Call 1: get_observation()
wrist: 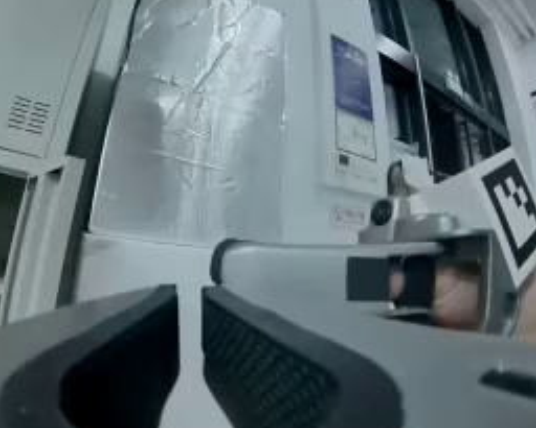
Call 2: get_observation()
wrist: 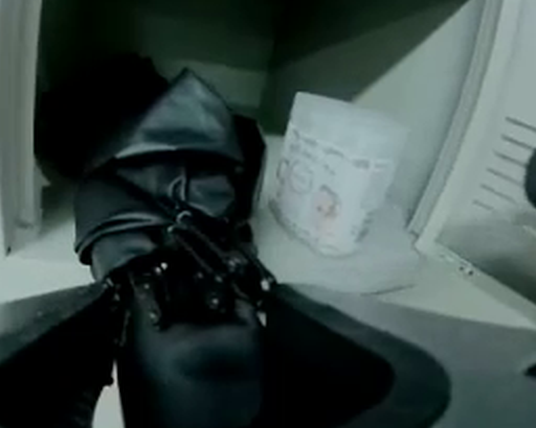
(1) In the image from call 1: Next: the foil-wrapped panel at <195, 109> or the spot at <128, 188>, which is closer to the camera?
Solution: the spot at <128, 188>
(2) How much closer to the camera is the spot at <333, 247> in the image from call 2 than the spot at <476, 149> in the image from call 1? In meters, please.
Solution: 3.228 m
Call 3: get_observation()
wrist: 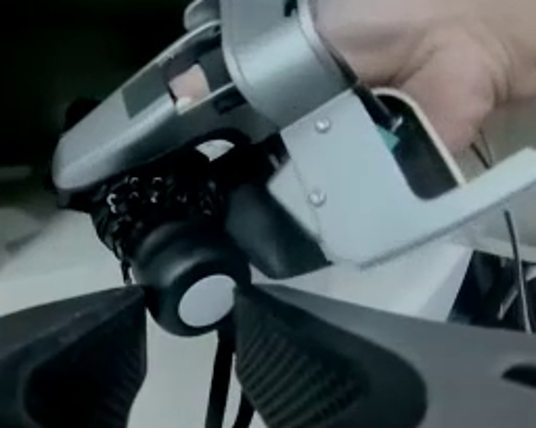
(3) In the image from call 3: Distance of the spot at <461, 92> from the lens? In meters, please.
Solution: 0.112 m
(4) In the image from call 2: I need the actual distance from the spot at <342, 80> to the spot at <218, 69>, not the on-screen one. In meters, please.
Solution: 0.226 m
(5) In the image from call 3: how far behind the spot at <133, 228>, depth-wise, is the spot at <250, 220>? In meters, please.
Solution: 0.038 m
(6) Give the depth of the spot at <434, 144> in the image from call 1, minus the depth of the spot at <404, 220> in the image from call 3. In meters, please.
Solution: 2.637 m
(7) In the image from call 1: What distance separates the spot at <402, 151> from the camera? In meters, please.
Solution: 2.405 m
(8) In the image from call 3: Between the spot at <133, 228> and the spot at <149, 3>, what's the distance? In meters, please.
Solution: 0.315 m
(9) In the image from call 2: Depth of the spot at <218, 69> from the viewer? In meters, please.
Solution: 0.481 m
